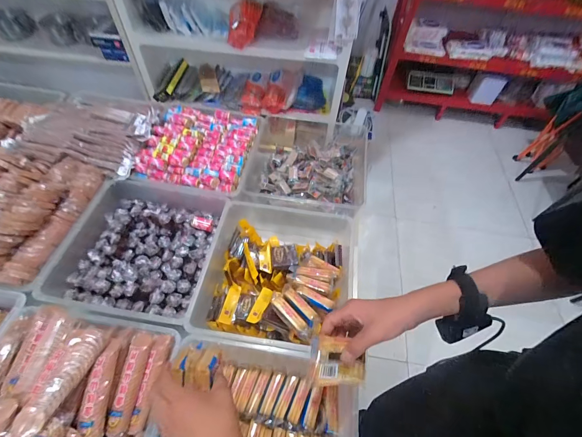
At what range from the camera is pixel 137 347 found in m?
0.463

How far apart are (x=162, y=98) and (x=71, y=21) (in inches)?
16.68

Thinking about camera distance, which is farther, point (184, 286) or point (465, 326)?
point (184, 286)

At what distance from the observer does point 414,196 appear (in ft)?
5.548

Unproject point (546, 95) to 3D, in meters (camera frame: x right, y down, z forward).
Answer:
(1.424, -0.686, 1.608)

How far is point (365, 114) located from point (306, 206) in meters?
1.053

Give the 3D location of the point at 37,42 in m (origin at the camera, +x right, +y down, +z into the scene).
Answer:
(-1.035, -0.720, 1.180)

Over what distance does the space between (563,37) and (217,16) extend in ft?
5.542

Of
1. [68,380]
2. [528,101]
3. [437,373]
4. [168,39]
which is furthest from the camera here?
[528,101]

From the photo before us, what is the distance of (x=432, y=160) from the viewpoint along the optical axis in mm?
1770

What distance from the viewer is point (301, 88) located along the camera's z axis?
1314 mm

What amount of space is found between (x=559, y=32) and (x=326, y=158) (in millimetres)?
1604

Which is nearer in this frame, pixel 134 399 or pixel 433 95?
pixel 134 399

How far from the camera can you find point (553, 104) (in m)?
1.599

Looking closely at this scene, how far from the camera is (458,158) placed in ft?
5.775

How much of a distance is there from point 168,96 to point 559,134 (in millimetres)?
1991

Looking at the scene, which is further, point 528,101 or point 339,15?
point 528,101

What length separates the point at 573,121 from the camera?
1494 millimetres

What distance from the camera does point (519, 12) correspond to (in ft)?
4.469

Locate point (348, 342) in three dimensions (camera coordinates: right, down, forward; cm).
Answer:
(8.0, 17.2, 40.2)

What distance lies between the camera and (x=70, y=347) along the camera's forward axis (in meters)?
0.419

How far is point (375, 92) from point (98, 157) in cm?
171.5

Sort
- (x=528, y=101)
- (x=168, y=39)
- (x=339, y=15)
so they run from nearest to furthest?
1. (x=339, y=15)
2. (x=168, y=39)
3. (x=528, y=101)
